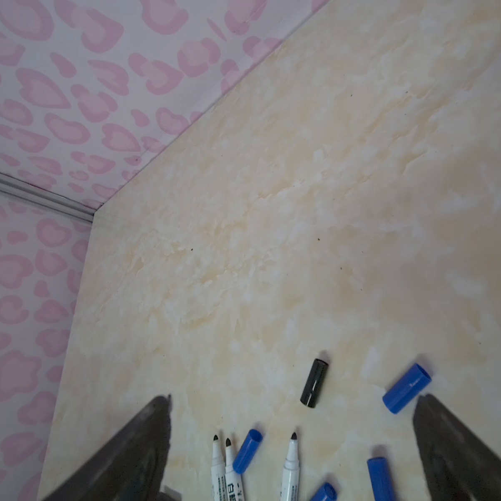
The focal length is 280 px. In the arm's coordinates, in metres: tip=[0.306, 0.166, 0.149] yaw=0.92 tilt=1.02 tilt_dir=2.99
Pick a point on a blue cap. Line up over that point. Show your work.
Blue cap: pixel (411, 383)
Going straight down, the gripper lands at: (405, 389)
Error right in the picture: about 0.006 m
Error up in the picture: about 0.003 m
Picture right, in the arm's axes = (cos(yaw), sin(yaw)) = (cos(0.92), sin(0.92)) = (0.606, 0.796)
Picture up, in the arm's axes = (-sin(yaw), cos(yaw)) = (-0.796, 0.606)
Move = error right * picture right + error up * picture up = 0.006 * (0.606, 0.796) + 0.003 * (-0.796, 0.606) = (0.001, 0.007) m
Target = tip + move = (0.306, 0.166) + (0.001, 0.007) = (0.307, 0.173) m
Distance to move = sqrt(0.001^2 + 0.007^2) = 0.007 m
Lined up to begin with (within 0.02 m)? 0.007 < 0.02, so yes
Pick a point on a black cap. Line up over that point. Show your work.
Black cap: pixel (311, 390)
Going straight down, the gripper lands at: (405, 389)
Error right in the picture: about -0.075 m
Error up in the picture: about -0.003 m
Picture right, in the arm's axes = (cos(yaw), sin(yaw)) = (cos(0.92), sin(0.92)) = (0.606, 0.796)
Picture up, in the arm's axes = (-sin(yaw), cos(yaw)) = (-0.796, 0.606)
Move = error right * picture right + error up * picture up = -0.075 * (0.606, 0.796) + (-0.003) * (-0.796, 0.606) = (-0.043, -0.062) m
Target = tip + move = (0.306, 0.166) + (-0.043, -0.062) = (0.263, 0.104) m
Distance to move = sqrt((-0.043)^2 + (-0.062)^2) = 0.075 m
Lined up to begin with (within 0.02 m)? 0.075 >= 0.02, so no
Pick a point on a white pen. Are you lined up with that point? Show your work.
White pen: pixel (216, 470)
Going straight down, the gripper lands at: (405, 389)
Error right in the picture: about -0.184 m
Error up in the picture: about -0.071 m
Picture right, in the arm's axes = (cos(yaw), sin(yaw)) = (cos(0.92), sin(0.92)) = (0.606, 0.796)
Picture up, in the arm's axes = (-sin(yaw), cos(yaw)) = (-0.796, 0.606)
Move = error right * picture right + error up * picture up = -0.184 * (0.606, 0.796) + (-0.071) * (-0.796, 0.606) = (-0.055, -0.189) m
Target = tip + move = (0.306, 0.166) + (-0.055, -0.189) = (0.251, -0.023) m
Distance to move = sqrt((-0.055)^2 + (-0.189)^2) = 0.197 m
Lined up (within 0.02 m)? 0.197 >= 0.02, so no
